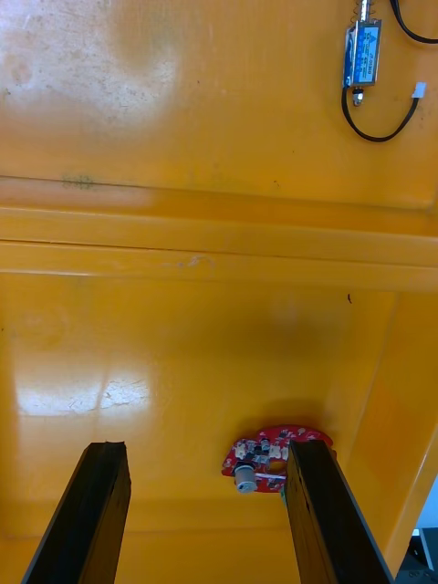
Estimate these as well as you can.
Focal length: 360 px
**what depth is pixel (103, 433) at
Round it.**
11 inches.

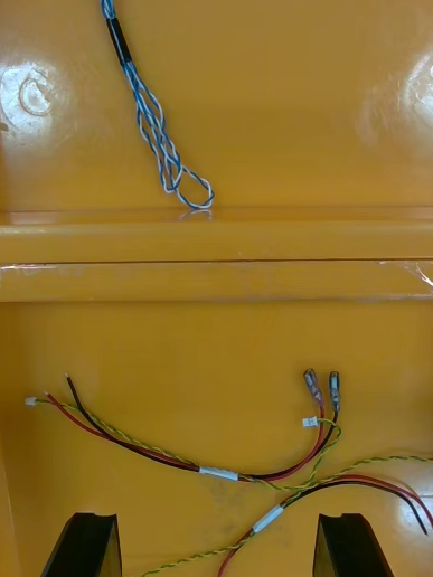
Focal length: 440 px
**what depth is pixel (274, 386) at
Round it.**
10 inches.

